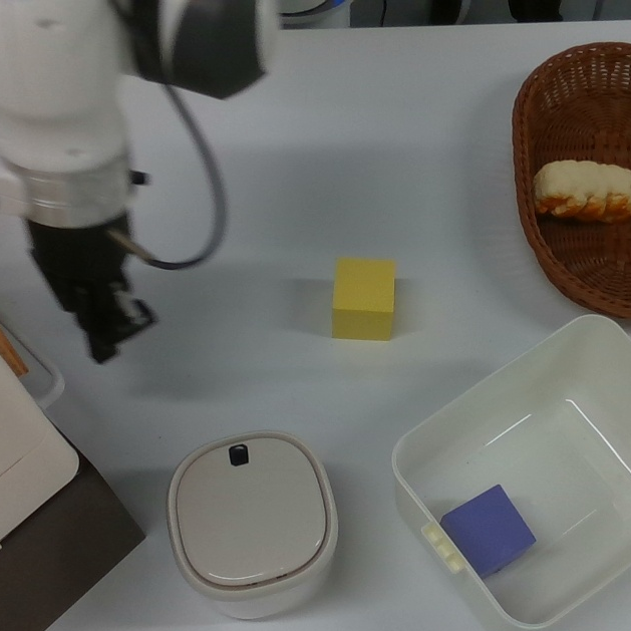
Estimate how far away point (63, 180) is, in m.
0.575
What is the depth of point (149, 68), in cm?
60.2
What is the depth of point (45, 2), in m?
0.492
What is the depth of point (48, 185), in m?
0.577
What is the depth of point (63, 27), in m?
0.503
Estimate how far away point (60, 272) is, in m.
0.649
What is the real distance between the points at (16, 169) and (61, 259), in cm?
8.2
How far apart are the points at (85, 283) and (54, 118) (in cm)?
17.1
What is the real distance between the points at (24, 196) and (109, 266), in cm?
8.6
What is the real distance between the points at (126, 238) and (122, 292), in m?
0.046
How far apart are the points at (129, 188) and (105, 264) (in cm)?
6.2
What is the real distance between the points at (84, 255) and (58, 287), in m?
0.109
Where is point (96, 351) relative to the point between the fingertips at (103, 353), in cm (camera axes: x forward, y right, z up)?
-2.0, 0.0, 0.2
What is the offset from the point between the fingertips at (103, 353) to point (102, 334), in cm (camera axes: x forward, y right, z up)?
-6.1, 1.7, 1.5
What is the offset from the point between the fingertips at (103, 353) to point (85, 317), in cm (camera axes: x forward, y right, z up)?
-6.7, 0.5, 2.8
